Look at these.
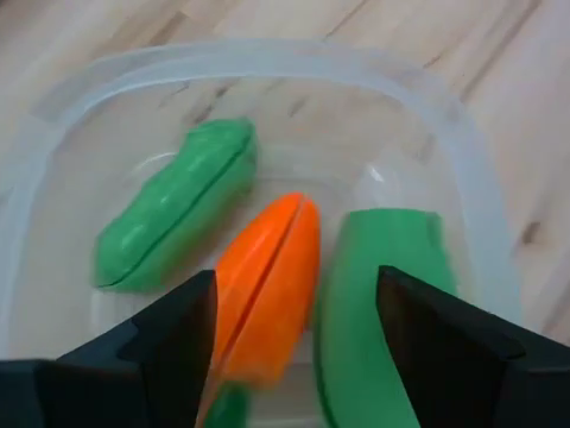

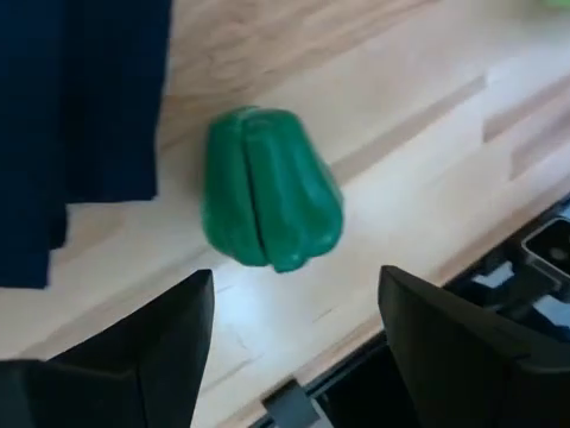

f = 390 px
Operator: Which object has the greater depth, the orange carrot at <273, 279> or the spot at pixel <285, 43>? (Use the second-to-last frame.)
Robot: The spot at pixel <285, 43>.
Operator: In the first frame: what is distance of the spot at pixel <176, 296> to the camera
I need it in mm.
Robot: 85 mm.
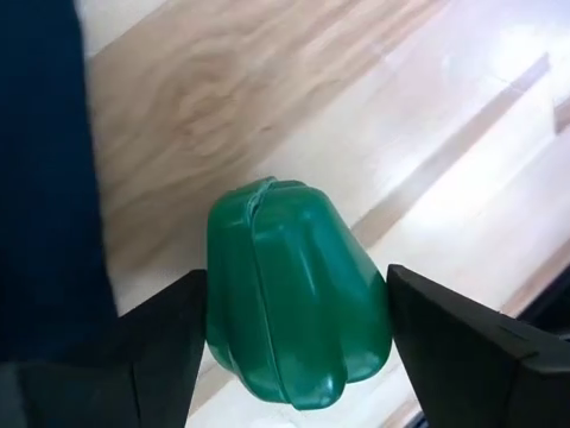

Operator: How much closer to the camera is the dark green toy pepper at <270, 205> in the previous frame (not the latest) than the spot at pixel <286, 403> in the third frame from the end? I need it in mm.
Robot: 32 mm.
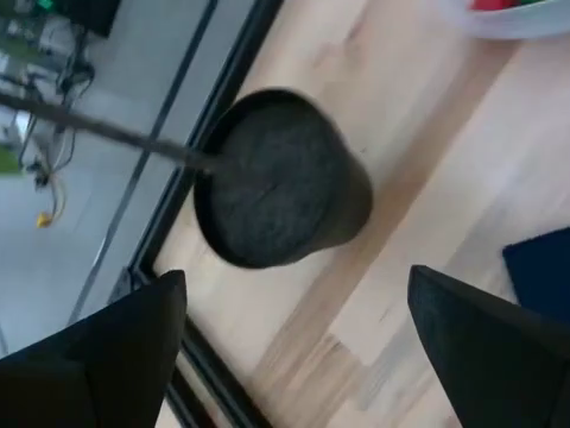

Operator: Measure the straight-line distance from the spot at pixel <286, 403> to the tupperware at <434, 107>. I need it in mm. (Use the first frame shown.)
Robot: 148 mm.
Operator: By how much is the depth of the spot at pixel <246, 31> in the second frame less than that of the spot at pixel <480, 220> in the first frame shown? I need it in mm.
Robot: 45 mm.
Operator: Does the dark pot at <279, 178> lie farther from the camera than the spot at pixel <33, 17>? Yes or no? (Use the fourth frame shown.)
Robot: No.
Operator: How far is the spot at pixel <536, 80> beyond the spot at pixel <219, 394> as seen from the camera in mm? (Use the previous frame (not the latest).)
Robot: 21 mm.
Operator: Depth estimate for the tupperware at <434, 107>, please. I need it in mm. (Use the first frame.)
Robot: 188 mm.
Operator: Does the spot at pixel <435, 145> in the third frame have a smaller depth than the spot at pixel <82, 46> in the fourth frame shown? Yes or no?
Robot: Yes.
